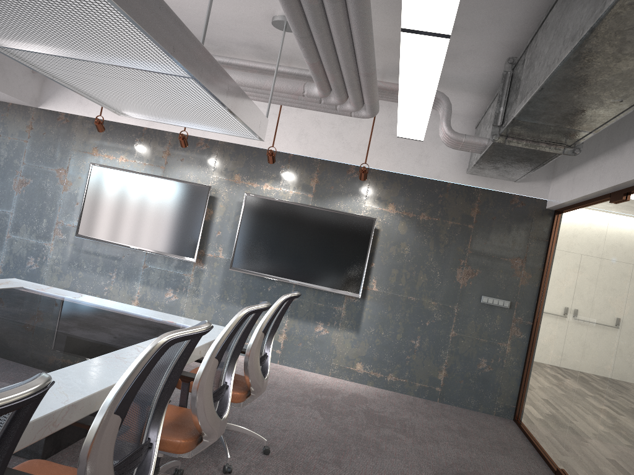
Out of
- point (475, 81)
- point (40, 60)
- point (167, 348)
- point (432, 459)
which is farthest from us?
point (475, 81)

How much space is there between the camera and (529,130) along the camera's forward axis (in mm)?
4155

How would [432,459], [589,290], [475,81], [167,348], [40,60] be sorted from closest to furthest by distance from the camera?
1. [167,348]
2. [40,60]
3. [432,459]
4. [589,290]
5. [475,81]

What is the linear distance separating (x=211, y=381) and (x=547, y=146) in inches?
129

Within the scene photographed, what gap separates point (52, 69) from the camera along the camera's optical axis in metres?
3.72

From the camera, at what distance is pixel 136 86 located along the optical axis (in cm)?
372

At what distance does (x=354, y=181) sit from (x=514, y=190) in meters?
1.86

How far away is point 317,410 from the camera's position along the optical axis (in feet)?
16.7

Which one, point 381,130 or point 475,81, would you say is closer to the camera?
point 475,81

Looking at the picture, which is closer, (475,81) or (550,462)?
(550,462)

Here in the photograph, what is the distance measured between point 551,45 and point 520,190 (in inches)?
133

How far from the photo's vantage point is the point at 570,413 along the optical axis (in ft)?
15.2

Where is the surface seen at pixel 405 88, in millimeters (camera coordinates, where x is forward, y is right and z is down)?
(3021, 485, -823)

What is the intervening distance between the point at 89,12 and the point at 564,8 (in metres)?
2.45

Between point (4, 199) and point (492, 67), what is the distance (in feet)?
20.4

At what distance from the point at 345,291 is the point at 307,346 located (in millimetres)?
826

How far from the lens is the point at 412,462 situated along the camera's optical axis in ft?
13.9

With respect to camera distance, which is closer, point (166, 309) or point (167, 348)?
point (167, 348)

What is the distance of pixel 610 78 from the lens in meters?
2.90

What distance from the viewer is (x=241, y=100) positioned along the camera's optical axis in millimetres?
3948

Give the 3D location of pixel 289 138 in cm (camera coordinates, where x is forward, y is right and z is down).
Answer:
(673, -34, -122)

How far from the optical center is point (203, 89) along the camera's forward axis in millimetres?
3427

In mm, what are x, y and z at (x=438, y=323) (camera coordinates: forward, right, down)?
(6394, 1417, 999)
